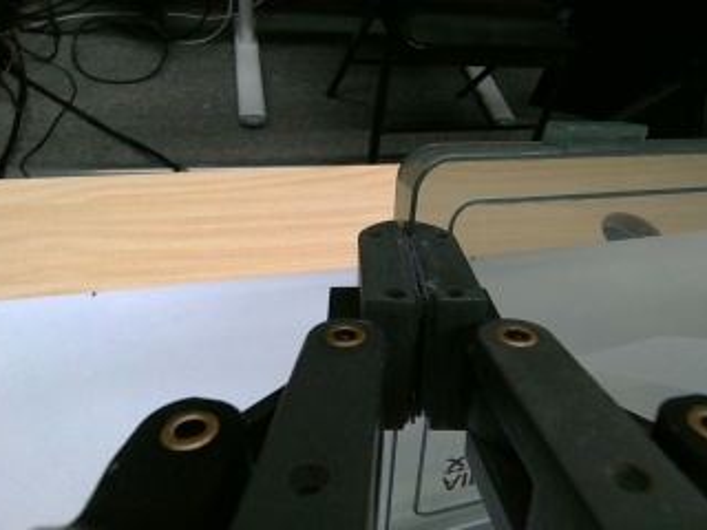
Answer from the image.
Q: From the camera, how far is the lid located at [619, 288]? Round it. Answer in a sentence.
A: Looking through the camera, the lid located at [619, 288] is about 15 cm away.
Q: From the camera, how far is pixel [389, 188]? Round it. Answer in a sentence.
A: Looking through the camera, pixel [389, 188] is about 33 cm away.
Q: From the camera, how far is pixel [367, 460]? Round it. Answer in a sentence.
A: Looking through the camera, pixel [367, 460] is about 5 cm away.
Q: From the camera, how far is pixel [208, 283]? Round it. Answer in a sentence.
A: Looking through the camera, pixel [208, 283] is about 24 cm away.
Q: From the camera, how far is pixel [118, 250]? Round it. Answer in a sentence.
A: Looking through the camera, pixel [118, 250] is about 27 cm away.
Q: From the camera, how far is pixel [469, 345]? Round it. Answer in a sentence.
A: Looking through the camera, pixel [469, 345] is about 8 cm away.
